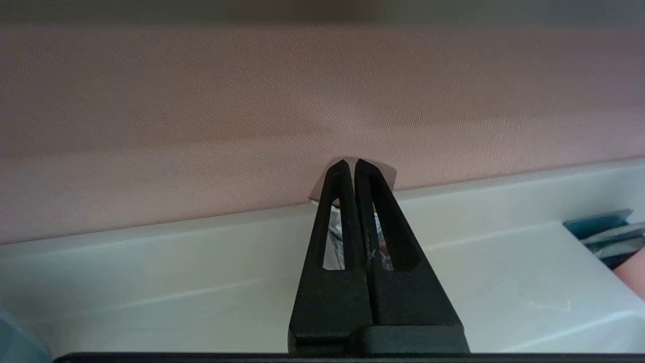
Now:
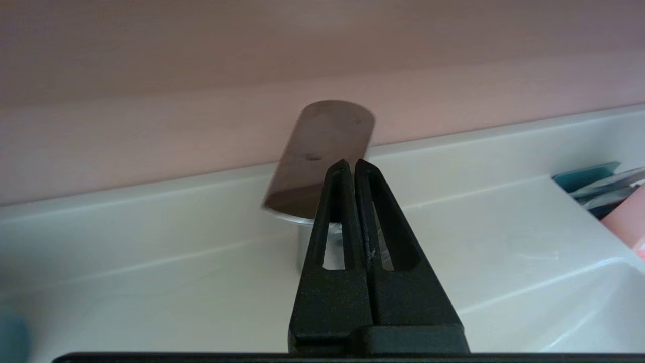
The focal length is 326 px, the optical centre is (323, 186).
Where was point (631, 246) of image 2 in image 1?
[644, 299]
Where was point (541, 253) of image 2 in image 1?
[554, 303]
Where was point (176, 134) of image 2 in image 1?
[204, 177]
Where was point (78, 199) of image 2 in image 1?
[105, 234]
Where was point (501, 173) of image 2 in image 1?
[513, 219]
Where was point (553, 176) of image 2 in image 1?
[564, 222]
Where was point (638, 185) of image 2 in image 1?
out of view
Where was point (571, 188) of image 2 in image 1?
[582, 235]
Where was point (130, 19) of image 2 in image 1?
[174, 77]
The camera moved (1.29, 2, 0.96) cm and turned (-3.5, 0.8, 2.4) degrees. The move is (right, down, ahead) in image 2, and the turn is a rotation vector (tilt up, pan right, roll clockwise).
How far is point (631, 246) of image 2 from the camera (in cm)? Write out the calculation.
Same point in image 1: (644, 299)
Lens distortion: small
Corrected for the turn = (644, 299) rotated by (3.5, -0.8, -2.4) degrees = (634, 263)
Shift in y = 263 - 246 = 17 px
Pixels from centre = 263 - 186 = 77 px
Depth = (focal length * move down - pixels from centre * move ahead) / shift = (326 * 2 - 77 * 0.96) / 17 = (652 - 73.92) / 17 = 578.08 / 17 = 34.0 cm
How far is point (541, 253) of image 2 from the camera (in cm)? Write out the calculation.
Same point in image 1: (554, 303)
Lens distortion: small
Corrected for the turn = (554, 303) rotated by (3.5, -0.8, -2.4) degrees = (547, 271)
Shift in y = 271 - 253 = 18 px
Pixels from centre = 271 - 186 = 85 px
Depth = (focal length * move down - pixels from centre * move ahead) / shift = (326 * 2 - 85 * 0.96) / 18 = (652 - 81.6) / 18 = 570.4 / 18 = 31.7 cm
